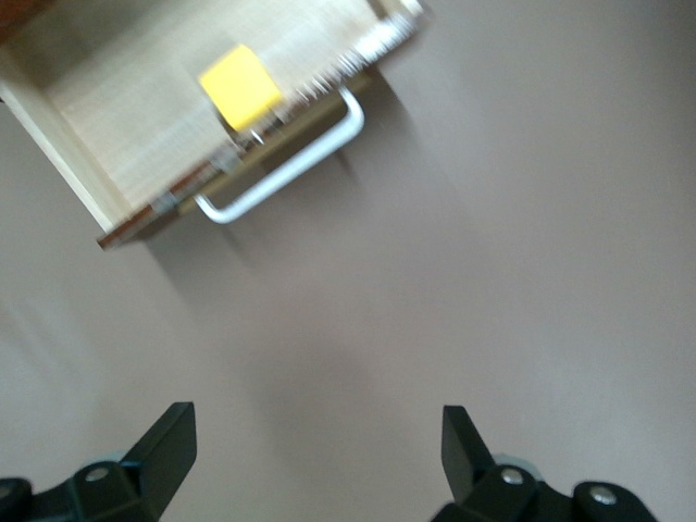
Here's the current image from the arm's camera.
**how do i move the hand so it points straight at the yellow block, left/right and up/down
In millimeters, please.**
78 mm to the left, then 184 mm up

**Sideways adjustment for the handle, in millimeters?**
12 mm to the right

**From this vantage point, how far off is the yellow block, in millimeters?**
337 mm

